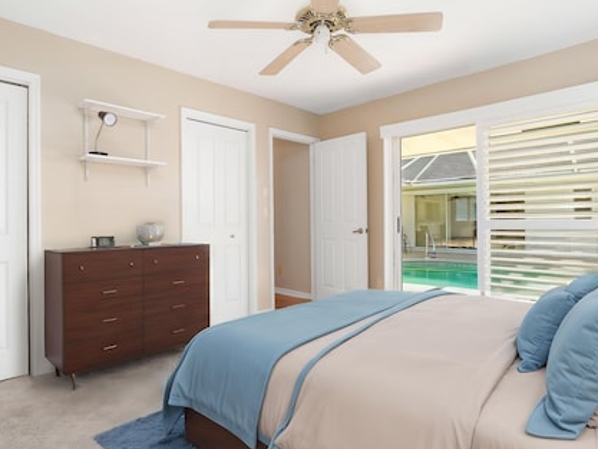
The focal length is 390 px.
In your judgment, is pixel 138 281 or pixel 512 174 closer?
pixel 138 281

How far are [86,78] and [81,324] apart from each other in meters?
1.98

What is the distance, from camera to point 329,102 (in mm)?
4864

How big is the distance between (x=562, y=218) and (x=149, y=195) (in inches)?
145

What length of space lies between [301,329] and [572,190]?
2925 mm

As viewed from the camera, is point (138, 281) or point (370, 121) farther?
point (370, 121)

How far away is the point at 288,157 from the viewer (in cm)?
589

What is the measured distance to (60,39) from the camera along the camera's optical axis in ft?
9.93

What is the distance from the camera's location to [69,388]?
2672mm

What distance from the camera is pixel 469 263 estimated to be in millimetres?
10381

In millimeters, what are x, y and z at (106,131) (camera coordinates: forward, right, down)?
(3298, -1654, -800)

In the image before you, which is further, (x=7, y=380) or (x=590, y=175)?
(x=590, y=175)

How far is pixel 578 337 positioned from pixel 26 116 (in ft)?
11.5

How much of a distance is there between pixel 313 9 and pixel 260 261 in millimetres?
2891

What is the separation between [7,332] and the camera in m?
2.80

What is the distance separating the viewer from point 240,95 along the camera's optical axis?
435cm

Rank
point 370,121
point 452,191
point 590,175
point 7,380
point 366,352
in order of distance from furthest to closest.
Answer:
point 452,191 > point 370,121 > point 590,175 > point 7,380 > point 366,352

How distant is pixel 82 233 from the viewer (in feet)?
10.3

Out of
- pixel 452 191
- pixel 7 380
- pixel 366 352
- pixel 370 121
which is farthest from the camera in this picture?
pixel 452 191

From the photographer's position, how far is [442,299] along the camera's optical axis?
8.46 ft

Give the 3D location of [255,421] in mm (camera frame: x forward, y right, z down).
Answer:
(1510, -168, 751)

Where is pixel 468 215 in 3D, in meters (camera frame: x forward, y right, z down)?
(11.49, 4.83, -0.25)

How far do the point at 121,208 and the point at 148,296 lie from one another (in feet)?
2.79
